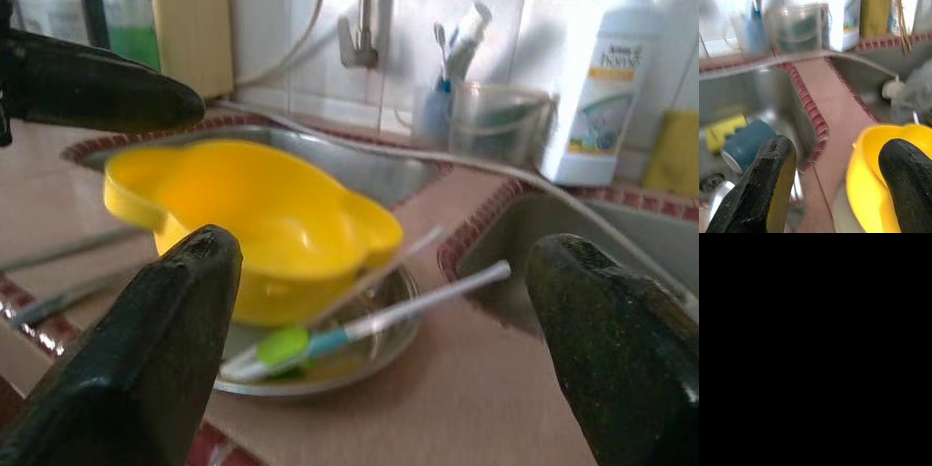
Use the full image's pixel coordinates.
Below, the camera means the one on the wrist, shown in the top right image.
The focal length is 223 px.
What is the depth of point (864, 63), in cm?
53.7
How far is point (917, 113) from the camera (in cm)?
52.1
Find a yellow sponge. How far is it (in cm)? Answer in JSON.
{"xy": [724, 129], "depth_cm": 51.5}
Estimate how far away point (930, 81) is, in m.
0.535
